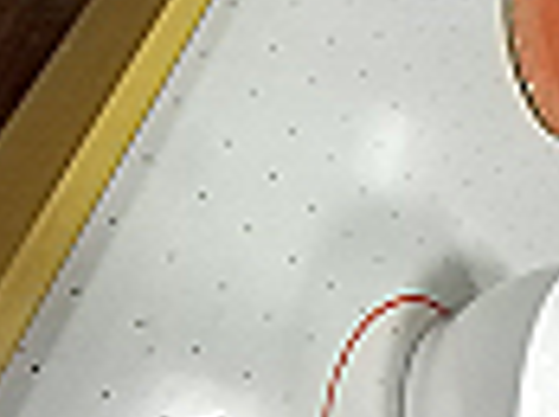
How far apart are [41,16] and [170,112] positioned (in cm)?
87.6

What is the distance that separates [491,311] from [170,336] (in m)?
0.141

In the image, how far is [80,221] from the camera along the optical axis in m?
0.175

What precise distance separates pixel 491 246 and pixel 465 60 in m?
0.116

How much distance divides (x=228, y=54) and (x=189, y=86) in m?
0.025

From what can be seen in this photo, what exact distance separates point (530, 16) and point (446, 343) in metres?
0.251

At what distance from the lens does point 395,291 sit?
0.292 metres

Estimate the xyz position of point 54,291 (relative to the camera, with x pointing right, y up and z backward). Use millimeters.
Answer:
(-71, -26, -188)

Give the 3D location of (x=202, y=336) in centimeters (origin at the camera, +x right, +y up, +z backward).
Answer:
(-2.9, -4.8, -22.1)

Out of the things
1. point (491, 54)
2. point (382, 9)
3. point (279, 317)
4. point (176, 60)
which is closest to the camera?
point (176, 60)

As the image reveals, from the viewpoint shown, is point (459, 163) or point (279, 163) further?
point (459, 163)

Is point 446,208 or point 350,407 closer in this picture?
point 350,407

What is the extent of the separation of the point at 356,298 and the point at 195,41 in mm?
136

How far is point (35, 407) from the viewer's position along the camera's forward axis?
182 mm

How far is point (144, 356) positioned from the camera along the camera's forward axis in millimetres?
206

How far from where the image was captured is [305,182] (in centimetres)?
25.9

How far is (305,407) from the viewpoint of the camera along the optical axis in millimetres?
249

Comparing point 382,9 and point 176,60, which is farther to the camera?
point 382,9

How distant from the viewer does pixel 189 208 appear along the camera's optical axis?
0.726 ft

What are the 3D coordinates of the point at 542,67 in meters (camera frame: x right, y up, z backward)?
(0.184, 0.099, -0.397)

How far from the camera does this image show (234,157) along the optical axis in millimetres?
237

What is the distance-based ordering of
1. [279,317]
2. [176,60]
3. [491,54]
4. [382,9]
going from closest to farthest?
[176,60], [279,317], [382,9], [491,54]

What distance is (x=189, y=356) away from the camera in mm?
217
